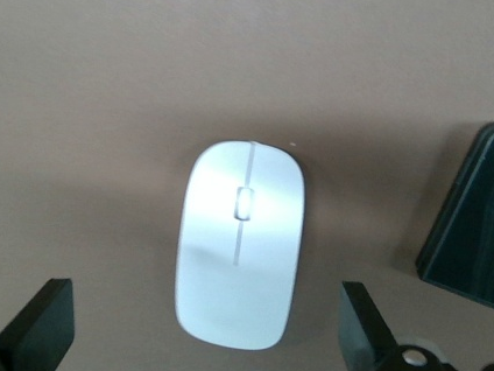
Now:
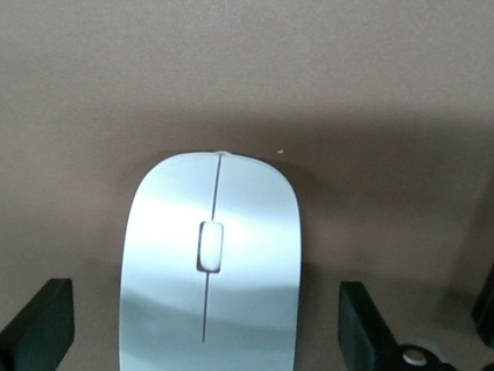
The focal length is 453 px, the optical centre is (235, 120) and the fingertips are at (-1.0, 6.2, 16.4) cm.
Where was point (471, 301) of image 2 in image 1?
[415, 253]
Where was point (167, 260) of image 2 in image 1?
[214, 215]
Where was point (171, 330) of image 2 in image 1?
[214, 263]
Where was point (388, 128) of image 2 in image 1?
[366, 133]
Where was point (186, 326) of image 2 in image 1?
[224, 260]
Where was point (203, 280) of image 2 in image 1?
[237, 226]
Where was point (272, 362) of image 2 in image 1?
[279, 287]
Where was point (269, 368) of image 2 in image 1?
[276, 295]
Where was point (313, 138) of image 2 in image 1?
[316, 136]
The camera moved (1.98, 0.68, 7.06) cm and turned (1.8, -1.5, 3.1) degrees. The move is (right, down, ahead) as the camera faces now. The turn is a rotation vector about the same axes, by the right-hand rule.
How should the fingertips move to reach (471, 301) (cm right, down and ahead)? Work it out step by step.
Same point in image 1: (415, 253)
Lens distortion: small
Without the rotation = (415, 253) rotated by (-1.8, 1.5, -3.1) degrees = (438, 260)
Shift in y = 260 - 301 = -41 px
Pixels from centre = 260 - 120 = 140 px
Depth = (focal length * move down - pixels from centre * move ahead) / shift = (453 * 0.68 - 140 * 7.06) / (-41) = (308.04 - 988.4) / (-41) = -680.36 / (-41) = 16.6 cm
Right of the camera = (x - centre x) * depth / focal length = (471 - 235) * 16.6 / 453 = 8.6 cm
Down from the camera = (y - centre y) * depth / focal length = (301 - 120) * 16.6 / 453 = 6.6 cm
Offset = (right, down, depth) - fingertips = (8.6, 6.6, 16.6) - (-1.0, 6.2, 16.4) = (9.6, 0.4, 0.2) cm
Between the fingers? no
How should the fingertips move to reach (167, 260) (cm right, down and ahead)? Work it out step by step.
Same point in image 1: (214, 215)
Lens distortion: small
Without the rotation = (214, 215) rotated by (-1.8, 1.5, -3.1) degrees = (231, 231)
Shift in x = 231 - 167 = 64 px
Pixels from centre = 231 - 235 = -4 px
Depth = (focal length * move right - pixels from centre * move ahead) / shift = (453 * 1.98 - (-4) * 7.06) / 64 = (896.94 - (-28.24)) / 64 = 925.18 / 64 = 14.5 cm
Right of the camera = (x - centre x) * depth / focal length = (167 - 235) * 14.5 / 453 = -2.2 cm
Down from the camera = (y - centre y) * depth / focal length = (260 - 120) * 14.5 / 453 = 4.5 cm
Offset = (right, down, depth) - fingertips = (-2.2, 4.5, 14.5) - (-1.0, 6.2, 16.4) = (-1.2, -1.7, -1.9) cm
Between the fingers? no
